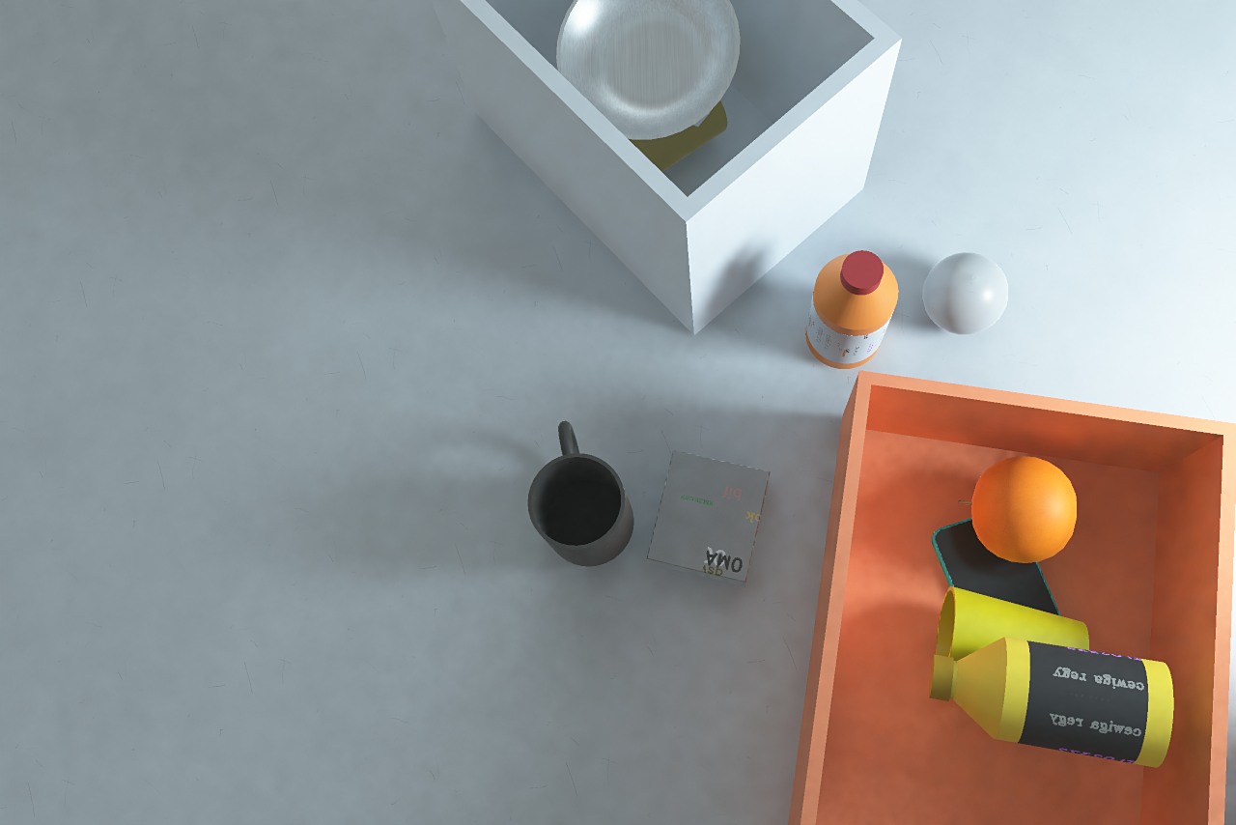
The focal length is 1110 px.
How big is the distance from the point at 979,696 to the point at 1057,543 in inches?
5.33

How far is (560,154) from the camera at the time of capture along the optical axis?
34.70 inches

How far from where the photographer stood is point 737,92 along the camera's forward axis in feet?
3.302

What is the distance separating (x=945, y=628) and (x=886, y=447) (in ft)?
0.491

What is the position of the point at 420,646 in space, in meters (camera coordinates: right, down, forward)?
(-0.160, 0.189, 0.896)

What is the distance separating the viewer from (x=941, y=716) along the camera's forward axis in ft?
2.766

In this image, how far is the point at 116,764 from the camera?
89.2 cm

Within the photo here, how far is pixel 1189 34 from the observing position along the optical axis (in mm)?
985

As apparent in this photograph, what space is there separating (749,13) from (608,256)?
23.2 cm

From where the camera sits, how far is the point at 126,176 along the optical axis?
104.4 centimetres

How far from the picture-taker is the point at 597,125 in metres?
0.765

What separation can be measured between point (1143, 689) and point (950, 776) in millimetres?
173

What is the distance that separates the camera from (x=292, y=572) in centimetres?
92.3

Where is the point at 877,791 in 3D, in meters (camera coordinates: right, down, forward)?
(0.195, 0.284, 0.832)

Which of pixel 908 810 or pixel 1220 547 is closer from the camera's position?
pixel 1220 547

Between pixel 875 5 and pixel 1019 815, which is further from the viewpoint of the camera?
pixel 875 5

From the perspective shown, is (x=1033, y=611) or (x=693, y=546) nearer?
(x=1033, y=611)
